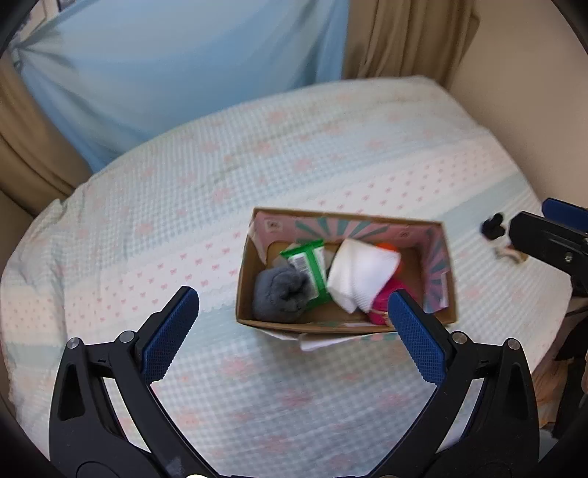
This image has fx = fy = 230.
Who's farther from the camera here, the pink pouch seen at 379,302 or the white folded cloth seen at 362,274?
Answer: white folded cloth
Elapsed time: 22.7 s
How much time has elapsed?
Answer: 22.7 seconds have elapsed.
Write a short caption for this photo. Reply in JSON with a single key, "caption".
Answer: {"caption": "An open cardboard box of small items on a patterned cloth, seen between two black gripper fingers"}
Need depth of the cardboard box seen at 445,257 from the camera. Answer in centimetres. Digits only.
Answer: 29.9
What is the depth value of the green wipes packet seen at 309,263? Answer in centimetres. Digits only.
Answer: 35.3
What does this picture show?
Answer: A black gripper reaches towards an open box holding a dark grey fluffy item, a green and white packet, a white cloth and something pink, all on a pale patterned cloth.
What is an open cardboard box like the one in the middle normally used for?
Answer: It is normally used for storing or carrying things.
